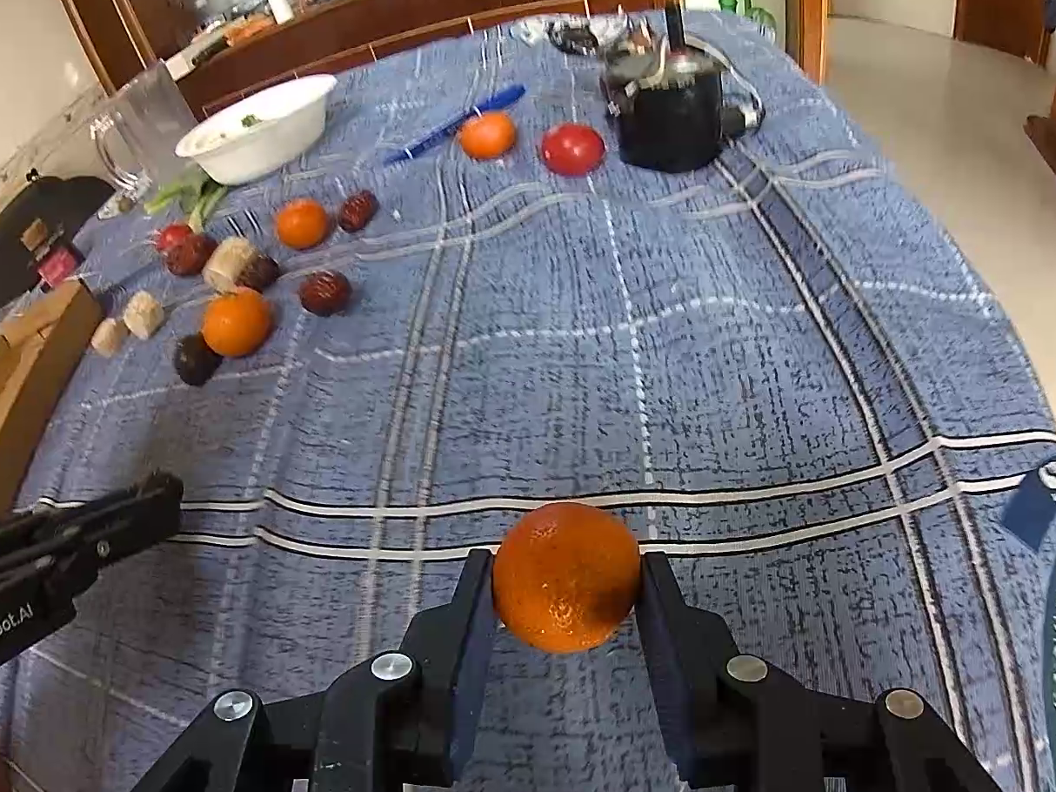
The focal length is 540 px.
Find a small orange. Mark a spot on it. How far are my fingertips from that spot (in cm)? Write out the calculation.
Where the fingertips would meet: at (566, 572), depth ≈ 12.9 cm
Small orange: at (567, 578), depth ≈ 10.2 cm
Ahead = object depth − fingertip depth = 10.2 − 12.9 = -2.7 cm
Right of the fingertips ≈ 0.0 cm
Down from the fingertips ≈ -0.6 cm
Total distance = √(ahead² + right² + down²) = √((-2.7)² + 0.0² + (-0.6)²) = 2.8 cm
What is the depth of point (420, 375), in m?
0.198
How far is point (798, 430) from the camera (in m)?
0.149
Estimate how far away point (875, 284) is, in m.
0.165
